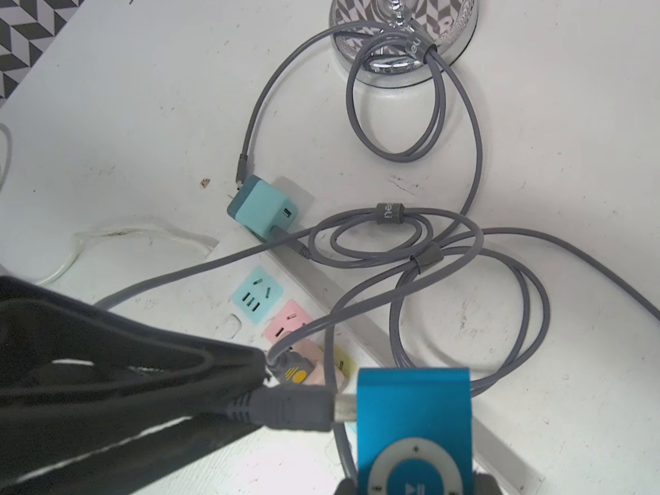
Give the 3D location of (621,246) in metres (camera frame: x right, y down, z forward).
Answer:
(0.223, -0.001, 0.256)

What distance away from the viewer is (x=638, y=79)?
29.8 centimetres

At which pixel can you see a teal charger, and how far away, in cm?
[262,208], 34.2 cm

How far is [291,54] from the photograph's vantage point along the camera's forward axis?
0.418m

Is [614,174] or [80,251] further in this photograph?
[80,251]

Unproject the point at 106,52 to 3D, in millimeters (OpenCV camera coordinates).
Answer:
(-262, -216, 523)

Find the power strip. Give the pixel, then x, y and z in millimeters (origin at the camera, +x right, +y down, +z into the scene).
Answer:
(497,457), at (117, 137, 237)

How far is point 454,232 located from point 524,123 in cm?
11.2

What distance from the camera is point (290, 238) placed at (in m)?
0.334

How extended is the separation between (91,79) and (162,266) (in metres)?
0.269

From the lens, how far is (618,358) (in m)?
0.232

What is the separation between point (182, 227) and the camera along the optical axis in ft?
1.288

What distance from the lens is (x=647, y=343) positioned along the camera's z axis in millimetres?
229

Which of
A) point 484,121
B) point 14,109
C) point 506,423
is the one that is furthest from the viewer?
point 14,109

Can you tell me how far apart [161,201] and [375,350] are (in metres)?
0.263

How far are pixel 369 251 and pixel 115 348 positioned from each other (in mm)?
234

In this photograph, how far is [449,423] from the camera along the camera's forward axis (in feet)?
0.291

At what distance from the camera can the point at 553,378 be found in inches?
9.51

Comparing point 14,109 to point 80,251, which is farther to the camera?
point 14,109
